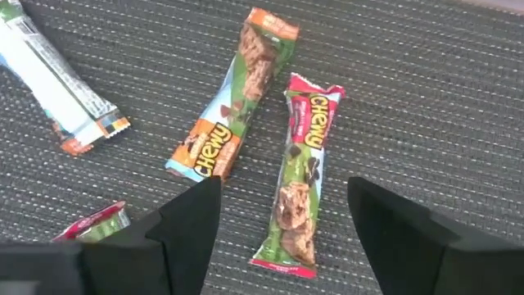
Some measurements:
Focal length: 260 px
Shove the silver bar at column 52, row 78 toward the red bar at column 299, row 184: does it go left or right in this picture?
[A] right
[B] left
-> A
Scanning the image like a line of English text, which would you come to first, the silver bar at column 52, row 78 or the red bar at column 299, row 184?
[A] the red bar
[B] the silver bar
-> B
